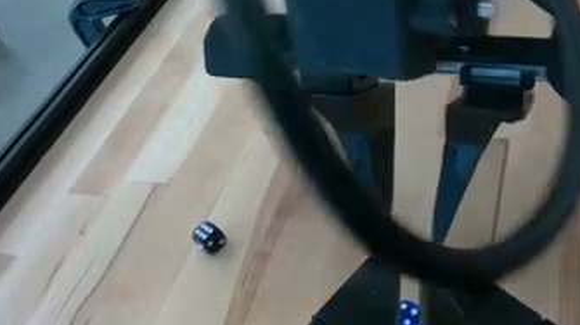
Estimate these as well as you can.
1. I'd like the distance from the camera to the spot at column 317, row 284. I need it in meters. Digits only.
0.295
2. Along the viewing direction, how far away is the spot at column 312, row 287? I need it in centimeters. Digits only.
29.4
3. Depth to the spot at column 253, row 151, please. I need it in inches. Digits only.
15.1
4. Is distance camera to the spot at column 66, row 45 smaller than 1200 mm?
no
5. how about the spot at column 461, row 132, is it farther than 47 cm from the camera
no
